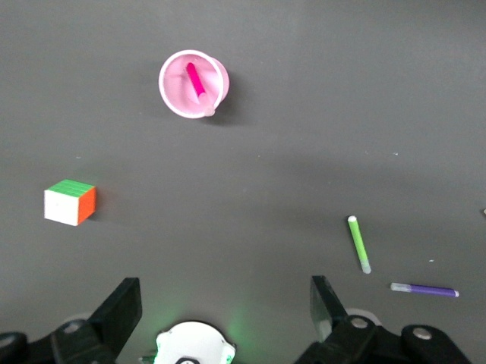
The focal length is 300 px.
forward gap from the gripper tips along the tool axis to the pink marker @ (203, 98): 276 millimetres
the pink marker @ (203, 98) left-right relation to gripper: Left
